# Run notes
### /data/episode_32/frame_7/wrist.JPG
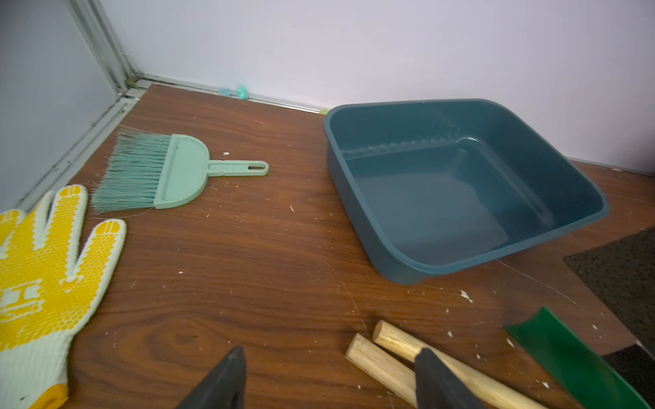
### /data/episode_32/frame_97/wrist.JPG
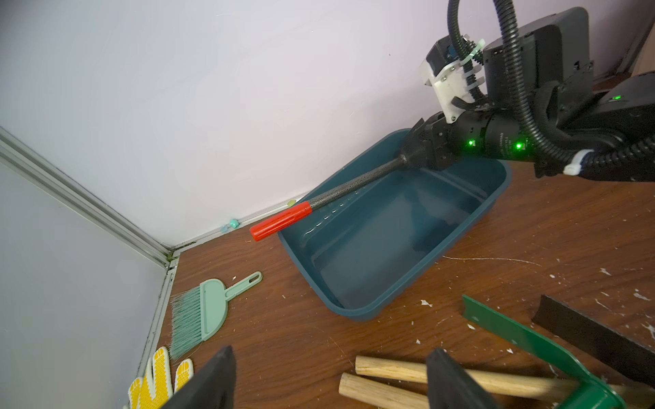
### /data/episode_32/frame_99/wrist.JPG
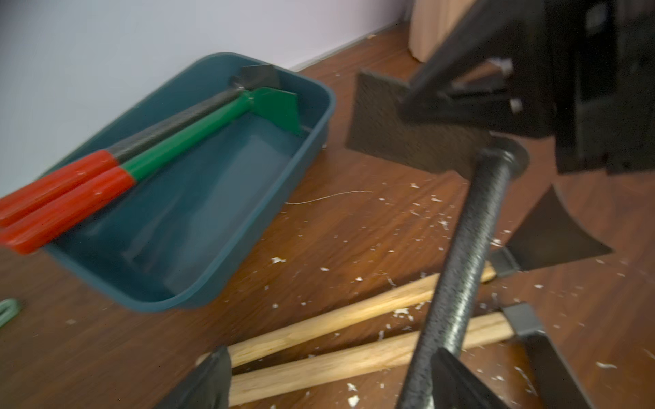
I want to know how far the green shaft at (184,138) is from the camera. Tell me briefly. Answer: Depth: 31.3 centimeters.
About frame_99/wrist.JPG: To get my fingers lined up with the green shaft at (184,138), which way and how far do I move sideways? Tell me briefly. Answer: Close to 19.4 centimeters to the left.
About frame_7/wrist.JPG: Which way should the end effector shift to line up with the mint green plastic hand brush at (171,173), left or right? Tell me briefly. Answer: Left.
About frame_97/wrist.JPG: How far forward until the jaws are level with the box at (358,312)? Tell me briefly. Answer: The box at (358,312): 14.3 centimeters.
